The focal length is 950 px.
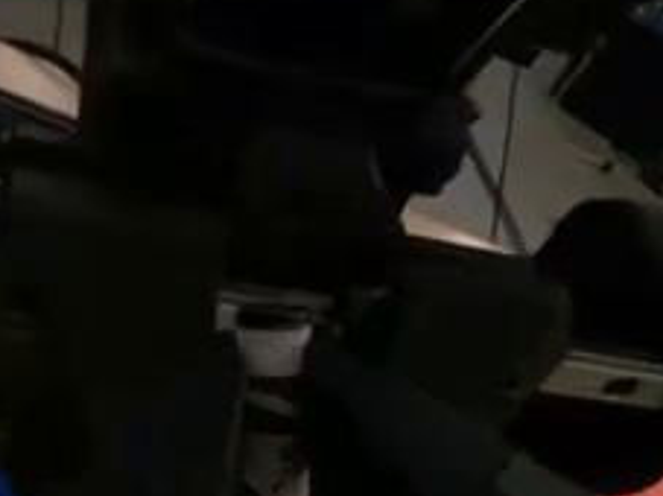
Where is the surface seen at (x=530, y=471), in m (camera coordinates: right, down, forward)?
(0.014, 0.017, 0.075)

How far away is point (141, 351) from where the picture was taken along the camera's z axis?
120mm

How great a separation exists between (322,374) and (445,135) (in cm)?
6.6

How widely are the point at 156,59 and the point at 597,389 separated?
92 millimetres

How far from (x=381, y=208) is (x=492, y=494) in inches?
3.33

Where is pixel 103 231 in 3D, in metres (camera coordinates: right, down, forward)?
(-0.029, -0.002, 0.118)

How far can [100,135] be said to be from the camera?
0.142 meters

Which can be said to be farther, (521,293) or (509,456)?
(521,293)

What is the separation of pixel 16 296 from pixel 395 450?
2.41 inches

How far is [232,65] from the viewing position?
13.7 centimetres

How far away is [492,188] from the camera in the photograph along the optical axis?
3405 millimetres

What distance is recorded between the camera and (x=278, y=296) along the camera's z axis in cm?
14.7

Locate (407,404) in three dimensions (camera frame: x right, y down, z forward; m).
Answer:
(0.006, 0.014, 0.088)

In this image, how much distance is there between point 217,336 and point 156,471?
0.034 meters

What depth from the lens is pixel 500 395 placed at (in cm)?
13.9

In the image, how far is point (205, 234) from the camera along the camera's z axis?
0.403ft

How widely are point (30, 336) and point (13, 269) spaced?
1.1 centimetres

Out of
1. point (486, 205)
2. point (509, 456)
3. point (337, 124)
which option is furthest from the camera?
point (486, 205)

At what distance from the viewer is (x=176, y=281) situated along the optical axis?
12.1cm

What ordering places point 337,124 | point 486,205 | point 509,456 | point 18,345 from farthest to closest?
point 486,205
point 337,124
point 18,345
point 509,456

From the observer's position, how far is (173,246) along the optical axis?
4.75 inches

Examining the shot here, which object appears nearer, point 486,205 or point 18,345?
point 18,345

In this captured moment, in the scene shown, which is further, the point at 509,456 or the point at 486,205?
the point at 486,205
